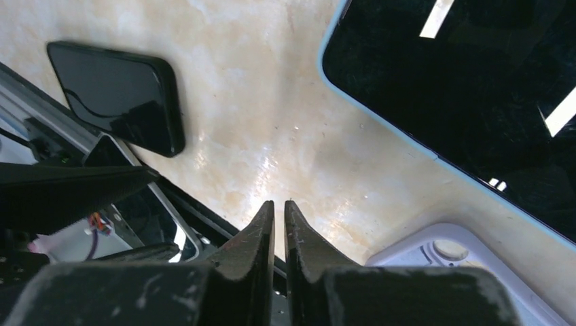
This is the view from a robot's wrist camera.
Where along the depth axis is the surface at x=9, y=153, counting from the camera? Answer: 42.1 cm
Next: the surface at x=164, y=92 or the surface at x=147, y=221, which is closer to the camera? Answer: The surface at x=164, y=92
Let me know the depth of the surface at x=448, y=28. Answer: 10.4 cm
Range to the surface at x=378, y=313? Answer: 3.1 cm
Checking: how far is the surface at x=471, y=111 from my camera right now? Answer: 11.1 cm
